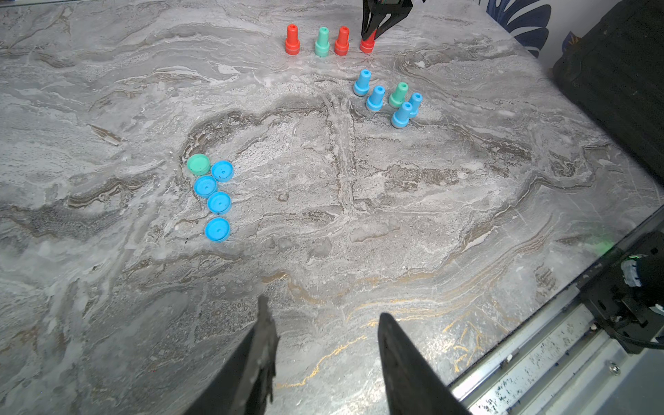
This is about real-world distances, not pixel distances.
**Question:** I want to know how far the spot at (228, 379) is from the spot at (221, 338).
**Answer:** ~19.9 centimeters.

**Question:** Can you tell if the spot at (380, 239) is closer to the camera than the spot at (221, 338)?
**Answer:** No.

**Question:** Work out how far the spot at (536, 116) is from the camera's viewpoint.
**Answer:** ~43.0 centimeters.

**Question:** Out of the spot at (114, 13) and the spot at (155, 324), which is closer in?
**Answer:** The spot at (155, 324).

